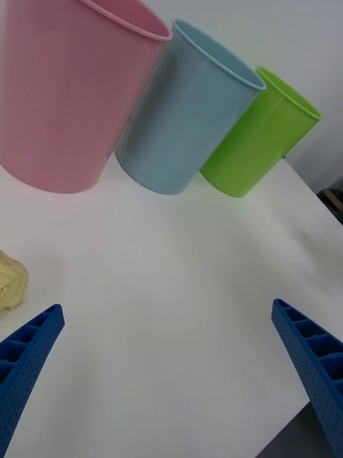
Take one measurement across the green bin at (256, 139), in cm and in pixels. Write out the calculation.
Physical span ≈ 27.2 cm
Edge pixels: (218, 188), (292, 89)
Span in pixels = √((292 - 218)² + (188 - 89)²) = 124 px
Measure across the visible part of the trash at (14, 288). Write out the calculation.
Physical span ≈ 4.0 cm
Edge pixels: (14, 260), (14, 308)
Span in pixels = 308 - 260 = 48 px
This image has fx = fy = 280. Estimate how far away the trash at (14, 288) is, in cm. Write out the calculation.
Depth = focal length · physical span / span in pixels = 280 · 4.0 / 48 = 23.3 cm
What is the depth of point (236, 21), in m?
0.560
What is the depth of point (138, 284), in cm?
34.6
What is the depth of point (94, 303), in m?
0.299
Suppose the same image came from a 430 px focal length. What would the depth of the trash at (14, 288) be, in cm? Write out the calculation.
Depth = focal length · physical span / span in pixels = 430 · 4.0 / 48 = 35.8 cm
